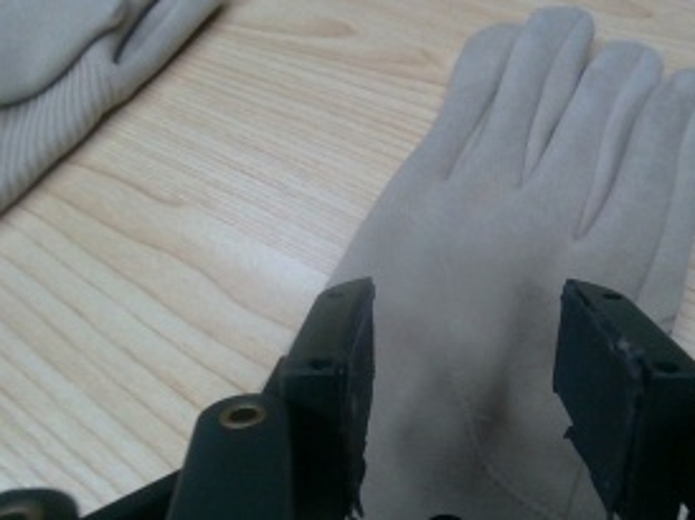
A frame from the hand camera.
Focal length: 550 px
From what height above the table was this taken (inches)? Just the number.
5.2

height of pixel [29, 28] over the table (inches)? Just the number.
1.1

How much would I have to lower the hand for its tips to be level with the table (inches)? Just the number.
1.2

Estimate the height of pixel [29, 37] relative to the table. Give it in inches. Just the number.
1.0

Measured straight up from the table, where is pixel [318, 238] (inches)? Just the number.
0.0

